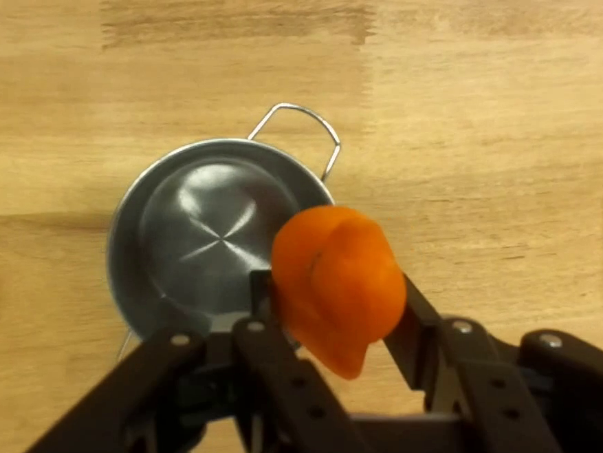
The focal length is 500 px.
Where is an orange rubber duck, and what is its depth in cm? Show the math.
Position in the image: (344, 283)
Endpoints: (276, 237), (394, 327)
Span in pixels = √((394 − 276)² + (327 − 237)²) = 148 px
Physical span ≈ 4.4 cm
Depth = focal length × physical span / span in pixels = 500 × 4.4 / 148 = 14.9 cm
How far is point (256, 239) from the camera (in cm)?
23.4
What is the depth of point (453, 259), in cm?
27.8
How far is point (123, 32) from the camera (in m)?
0.25
